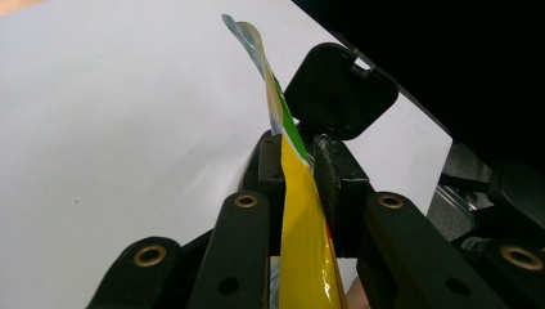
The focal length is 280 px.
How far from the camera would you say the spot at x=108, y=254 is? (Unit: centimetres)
About 22.8 centimetres from the camera.
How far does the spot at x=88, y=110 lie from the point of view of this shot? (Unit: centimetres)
Somewhere near 27.0 centimetres.
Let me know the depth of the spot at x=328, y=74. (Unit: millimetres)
Approximately 203 millimetres.
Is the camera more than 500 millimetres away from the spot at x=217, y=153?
No.
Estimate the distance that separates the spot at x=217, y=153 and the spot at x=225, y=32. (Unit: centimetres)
Roughly 17.8 centimetres.
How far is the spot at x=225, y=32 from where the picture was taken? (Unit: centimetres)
About 37.3 centimetres.
